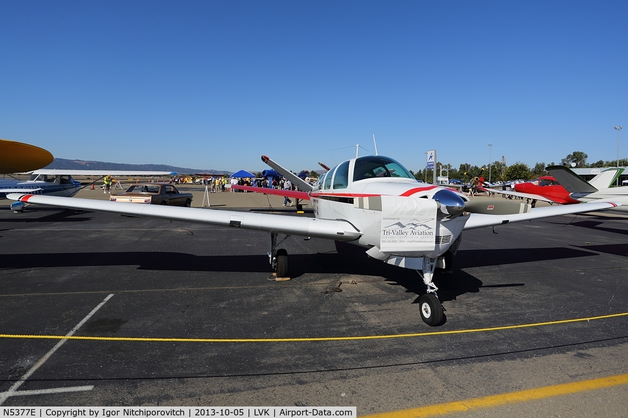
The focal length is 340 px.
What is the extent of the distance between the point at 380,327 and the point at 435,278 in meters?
2.79

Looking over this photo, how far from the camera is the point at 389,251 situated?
4.64 meters

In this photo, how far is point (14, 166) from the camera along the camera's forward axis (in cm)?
441

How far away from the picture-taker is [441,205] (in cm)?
438

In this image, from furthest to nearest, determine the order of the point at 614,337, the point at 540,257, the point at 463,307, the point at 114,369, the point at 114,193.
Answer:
1. the point at 114,193
2. the point at 540,257
3. the point at 463,307
4. the point at 614,337
5. the point at 114,369

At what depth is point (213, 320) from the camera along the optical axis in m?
4.67

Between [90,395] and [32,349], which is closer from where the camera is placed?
[90,395]

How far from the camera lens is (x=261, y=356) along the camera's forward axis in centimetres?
371

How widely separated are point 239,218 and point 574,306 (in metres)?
5.53

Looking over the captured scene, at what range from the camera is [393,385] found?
3.21 m

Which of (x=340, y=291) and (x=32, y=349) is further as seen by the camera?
(x=340, y=291)

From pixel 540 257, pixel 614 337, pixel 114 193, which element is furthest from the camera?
pixel 114 193

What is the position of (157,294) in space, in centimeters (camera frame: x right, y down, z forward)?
(-258, 142, 565)

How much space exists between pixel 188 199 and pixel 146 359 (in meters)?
15.1

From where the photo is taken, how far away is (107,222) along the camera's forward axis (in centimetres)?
1422

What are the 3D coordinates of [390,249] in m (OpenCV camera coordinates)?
(1.02, 0.55, 4.61)

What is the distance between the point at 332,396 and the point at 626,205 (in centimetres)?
1253

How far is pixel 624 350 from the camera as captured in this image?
388 cm

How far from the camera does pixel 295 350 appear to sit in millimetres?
3863

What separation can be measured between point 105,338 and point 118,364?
2.48 ft

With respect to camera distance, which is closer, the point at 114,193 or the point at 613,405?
the point at 613,405

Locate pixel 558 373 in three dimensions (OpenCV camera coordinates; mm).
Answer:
(2430, 1638, 3412)

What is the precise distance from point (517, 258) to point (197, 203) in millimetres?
19221
